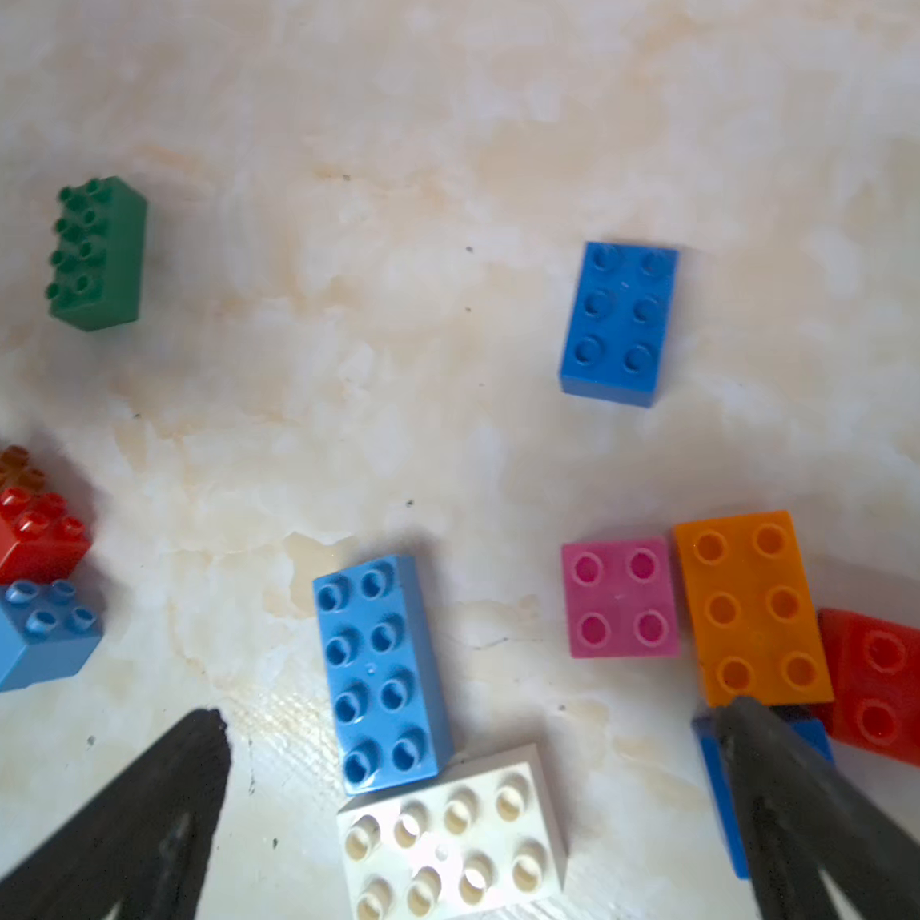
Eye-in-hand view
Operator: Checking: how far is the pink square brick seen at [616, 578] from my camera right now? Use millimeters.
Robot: 169 millimeters
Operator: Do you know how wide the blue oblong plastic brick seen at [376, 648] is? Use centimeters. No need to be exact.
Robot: 4 centimeters
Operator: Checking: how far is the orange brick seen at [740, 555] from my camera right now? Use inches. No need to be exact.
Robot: 6 inches
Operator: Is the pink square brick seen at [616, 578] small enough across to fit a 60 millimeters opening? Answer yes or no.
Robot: yes
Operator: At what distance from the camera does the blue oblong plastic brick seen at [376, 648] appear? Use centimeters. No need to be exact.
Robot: 18 centimeters
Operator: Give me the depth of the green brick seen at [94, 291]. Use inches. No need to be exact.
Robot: 10 inches
